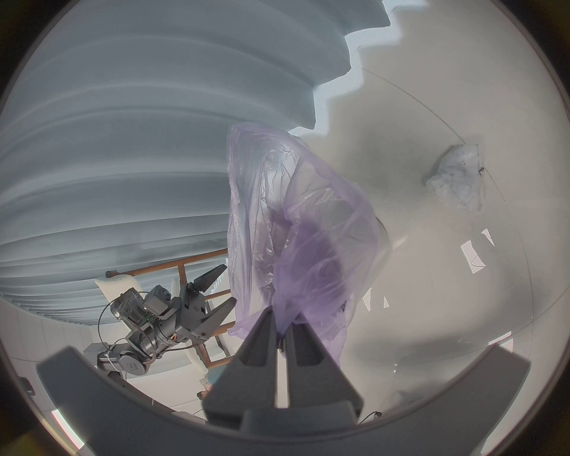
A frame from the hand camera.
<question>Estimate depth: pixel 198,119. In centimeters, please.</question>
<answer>Around 31.7 centimeters.</answer>
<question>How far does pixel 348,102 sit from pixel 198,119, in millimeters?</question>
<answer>Estimated: 396 millimeters.</answer>
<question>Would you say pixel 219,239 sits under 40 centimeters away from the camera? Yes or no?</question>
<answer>No</answer>
